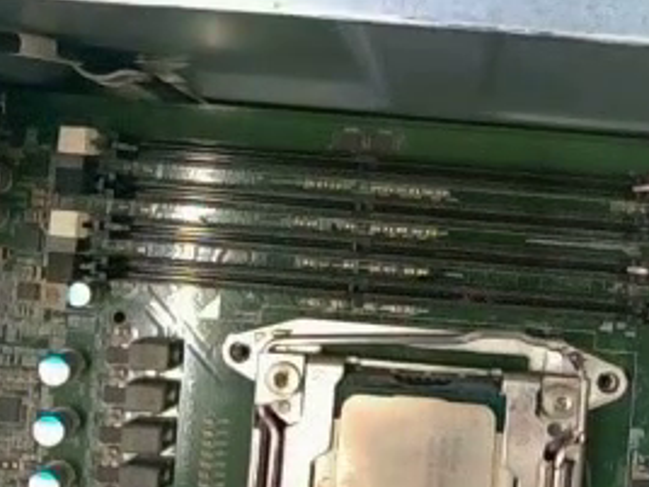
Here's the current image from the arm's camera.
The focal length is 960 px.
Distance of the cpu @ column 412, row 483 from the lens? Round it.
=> Around 24 centimetres.
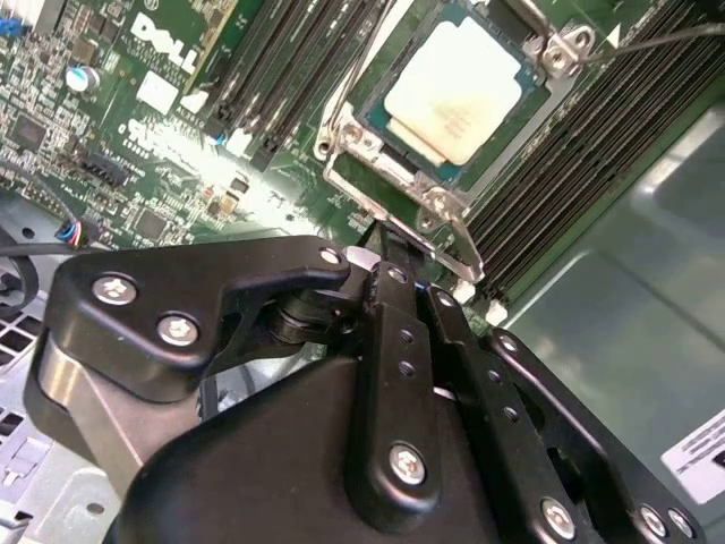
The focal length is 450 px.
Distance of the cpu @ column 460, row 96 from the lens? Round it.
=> Around 18 centimetres.
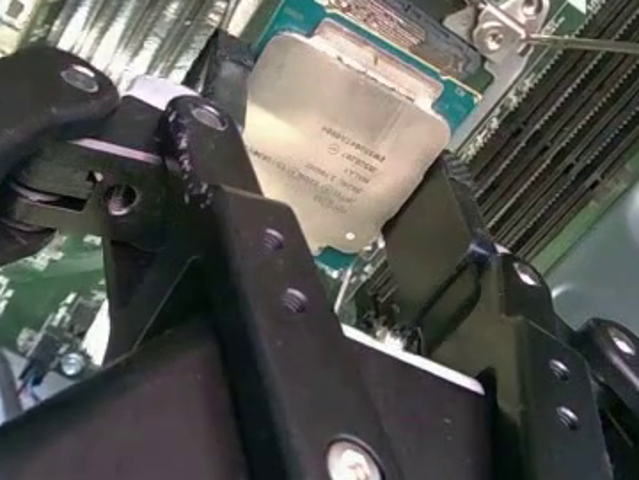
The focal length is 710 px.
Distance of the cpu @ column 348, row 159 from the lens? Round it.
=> Around 15 centimetres.
